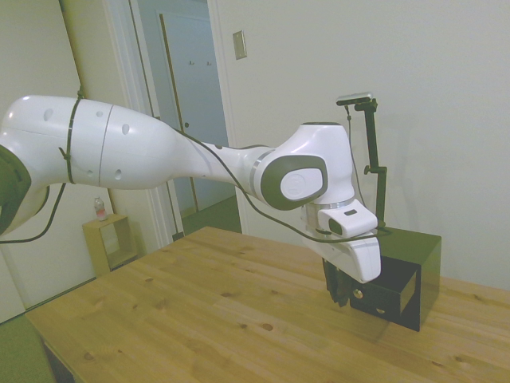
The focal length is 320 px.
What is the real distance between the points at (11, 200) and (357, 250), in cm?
44.1
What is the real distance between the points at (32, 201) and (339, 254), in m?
0.45
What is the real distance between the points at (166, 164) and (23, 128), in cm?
15.7
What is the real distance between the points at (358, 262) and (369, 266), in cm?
1.8
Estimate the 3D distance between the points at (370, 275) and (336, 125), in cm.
24.0
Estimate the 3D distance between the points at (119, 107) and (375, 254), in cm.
42.2
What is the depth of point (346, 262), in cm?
52.7
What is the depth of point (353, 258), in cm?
50.4
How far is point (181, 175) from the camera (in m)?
0.51
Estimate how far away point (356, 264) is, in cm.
49.9
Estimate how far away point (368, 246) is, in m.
0.49
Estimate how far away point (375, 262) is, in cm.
49.1
